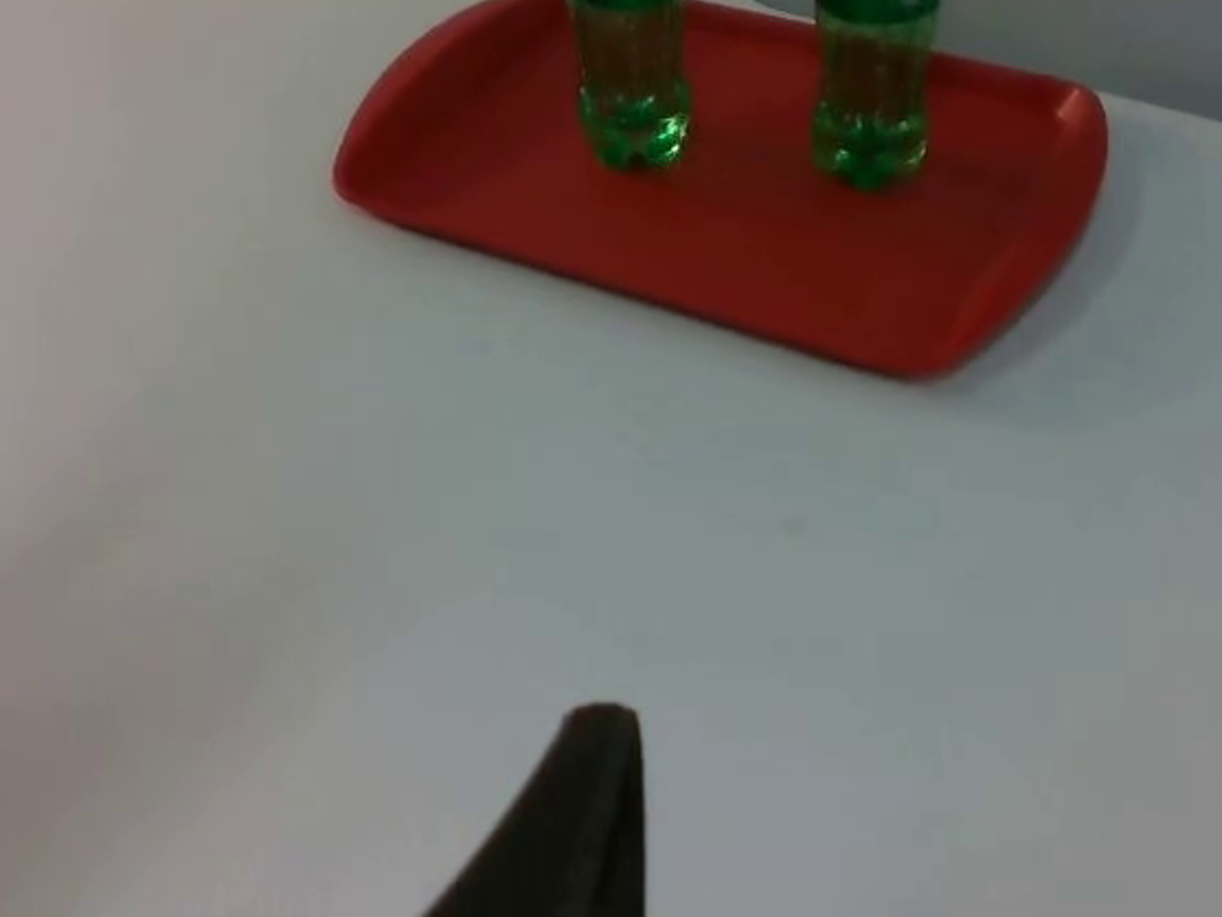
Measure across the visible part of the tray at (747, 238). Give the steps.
Physical size ≈ 38.1 cm
Edge pixels: (370, 90), (1069, 249)
Apparent size = √((1069 - 370)² + (249 - 90)²) = 717 px
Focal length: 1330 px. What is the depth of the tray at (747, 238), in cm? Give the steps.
Depth = focal length × physical size / apparent size = 1330 × 38.1 / 717 = 70.7 cm
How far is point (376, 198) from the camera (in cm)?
69.9
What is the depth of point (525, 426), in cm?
58.7
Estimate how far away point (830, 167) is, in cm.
69.9
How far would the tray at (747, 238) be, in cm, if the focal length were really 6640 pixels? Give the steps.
Depth = focal length × physical size / apparent size = 6640 × 38.1 / 717 = 352.8 cm
